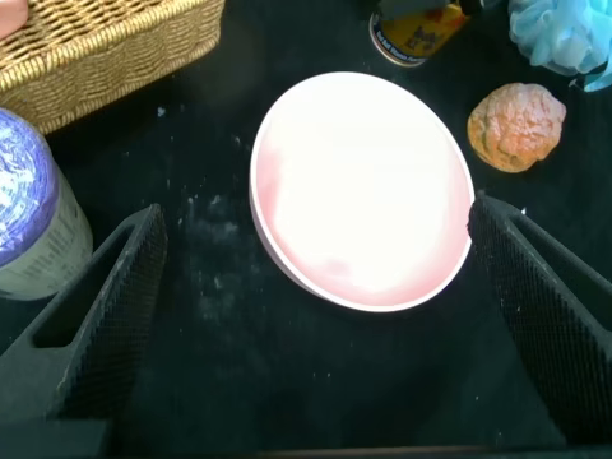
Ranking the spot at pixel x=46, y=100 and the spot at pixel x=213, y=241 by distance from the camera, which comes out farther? It's the spot at pixel x=213, y=241.
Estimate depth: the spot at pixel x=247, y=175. About 297 mm from the camera.
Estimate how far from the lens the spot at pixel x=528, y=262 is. The depth is 95 mm.
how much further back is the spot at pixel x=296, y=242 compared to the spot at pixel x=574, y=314 About 208 mm.
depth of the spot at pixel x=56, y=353 The spot at pixel x=56, y=353 sits about 68 mm away.
